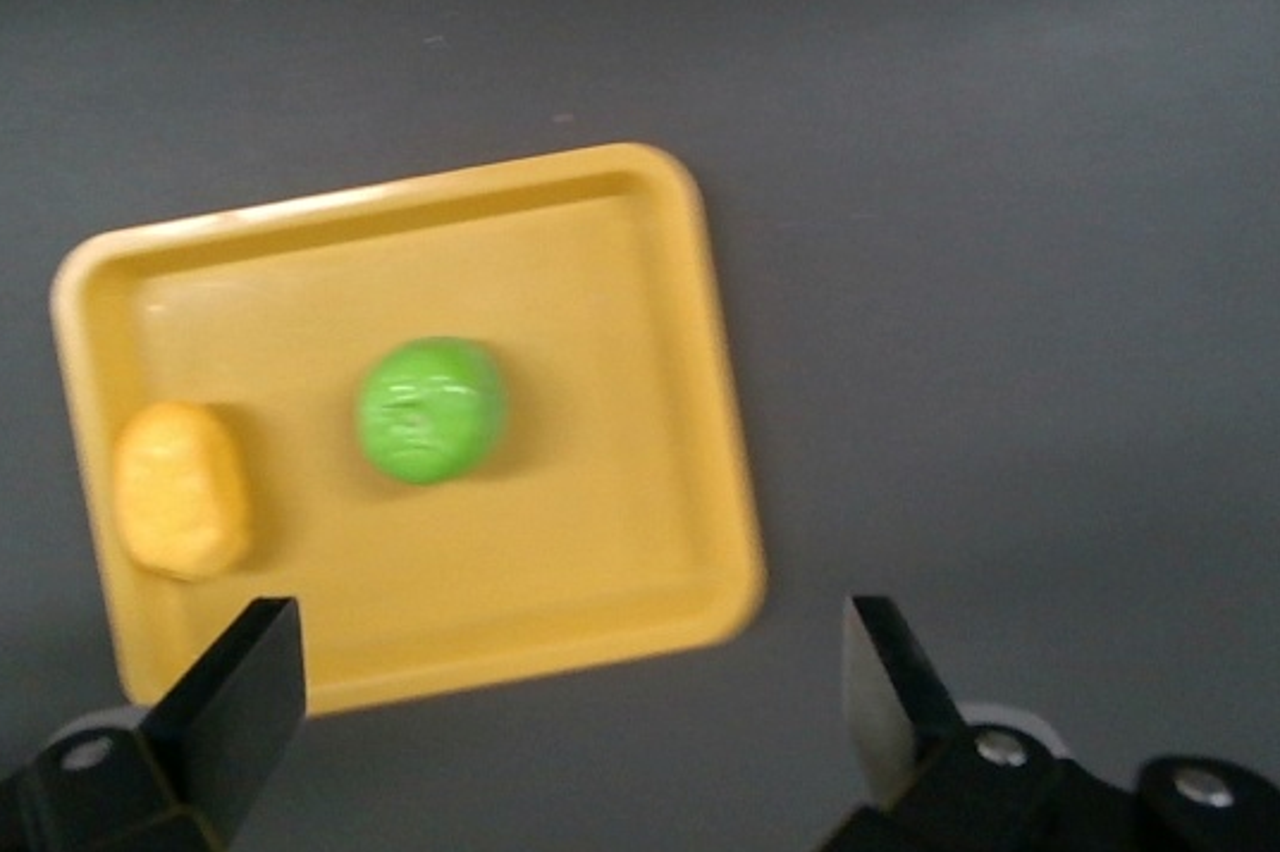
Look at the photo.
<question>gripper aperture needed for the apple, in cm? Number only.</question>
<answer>7.1</answer>
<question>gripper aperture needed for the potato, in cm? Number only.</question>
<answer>6.7</answer>
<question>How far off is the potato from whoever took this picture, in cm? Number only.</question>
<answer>45.3</answer>
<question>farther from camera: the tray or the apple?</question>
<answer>tray</answer>
